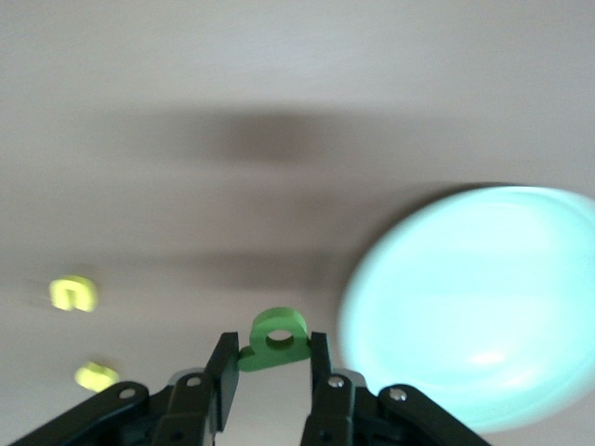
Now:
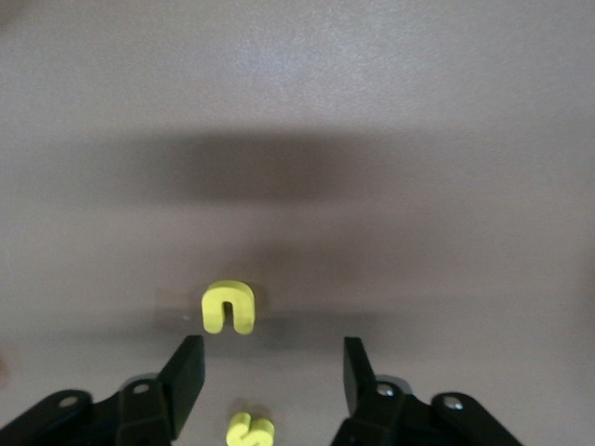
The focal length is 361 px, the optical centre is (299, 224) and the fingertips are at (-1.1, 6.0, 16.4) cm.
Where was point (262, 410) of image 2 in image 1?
[103, 360]
